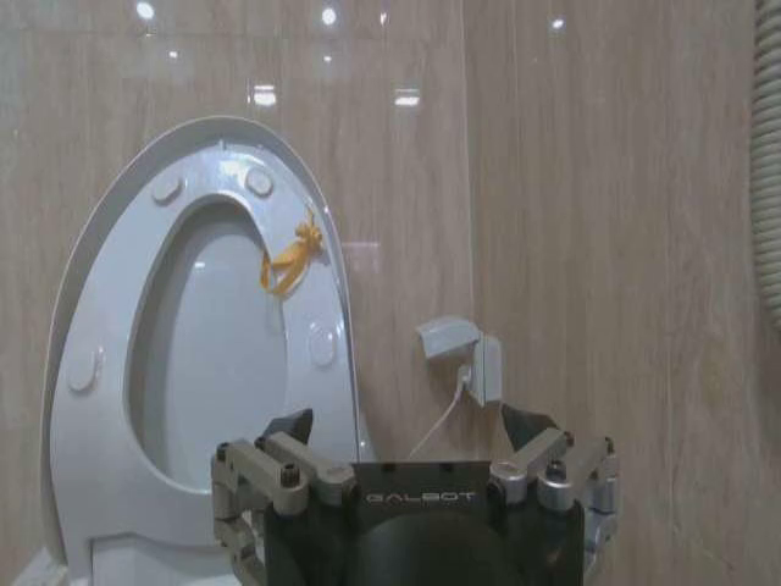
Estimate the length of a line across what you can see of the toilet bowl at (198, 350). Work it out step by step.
Physical span: about 38.8 cm
Edges: (49, 352), (351, 349)
Apparent span = sqrt((351 - 49)^2 + (352 - 349)^2) = 302 px
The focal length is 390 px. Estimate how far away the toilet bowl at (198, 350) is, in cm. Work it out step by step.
Depth = focal length * physical span / apparent span = 390 * 38.8 / 302 = 50.1 cm
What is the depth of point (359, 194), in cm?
85.1
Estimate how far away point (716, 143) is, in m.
0.303
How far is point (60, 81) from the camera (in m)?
0.757
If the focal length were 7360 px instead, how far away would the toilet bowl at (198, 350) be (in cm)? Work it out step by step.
Depth = focal length * physical span / apparent span = 7360 * 38.8 / 302 = 945.6 cm
